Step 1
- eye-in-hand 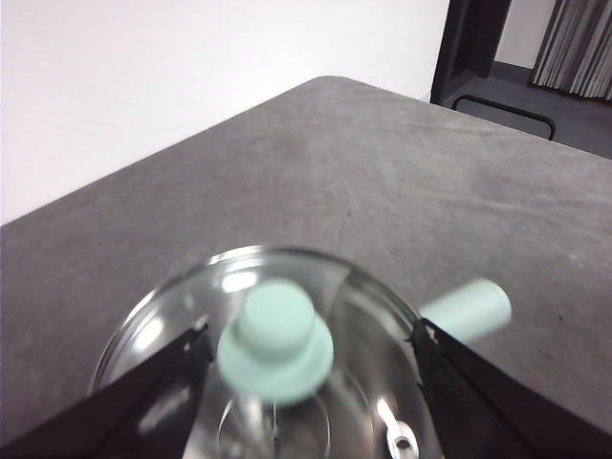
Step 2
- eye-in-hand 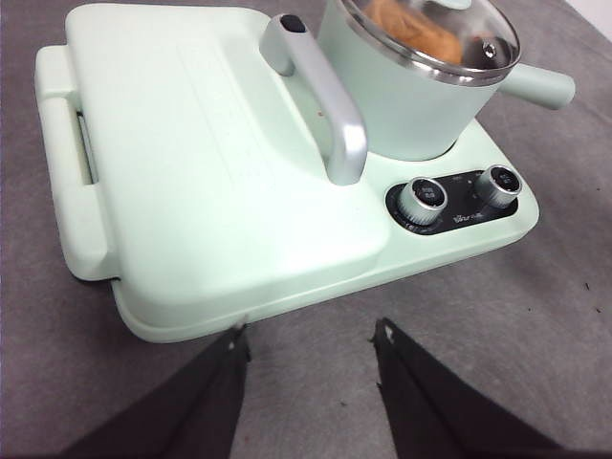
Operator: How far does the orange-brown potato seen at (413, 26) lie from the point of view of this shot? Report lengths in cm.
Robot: 34.2
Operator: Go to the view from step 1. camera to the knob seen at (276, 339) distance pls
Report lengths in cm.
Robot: 17.0
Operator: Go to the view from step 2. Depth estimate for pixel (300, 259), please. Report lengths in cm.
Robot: 24.9
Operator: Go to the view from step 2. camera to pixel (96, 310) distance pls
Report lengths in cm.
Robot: 28.8
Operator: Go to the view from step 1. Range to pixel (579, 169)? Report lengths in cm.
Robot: 63.2
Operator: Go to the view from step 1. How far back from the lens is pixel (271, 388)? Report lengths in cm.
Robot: 17.3
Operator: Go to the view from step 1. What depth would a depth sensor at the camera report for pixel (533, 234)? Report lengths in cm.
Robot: 51.4
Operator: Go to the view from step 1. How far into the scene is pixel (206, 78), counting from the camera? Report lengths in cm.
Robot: 63.2
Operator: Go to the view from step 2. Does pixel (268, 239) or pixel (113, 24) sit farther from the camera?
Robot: pixel (113, 24)
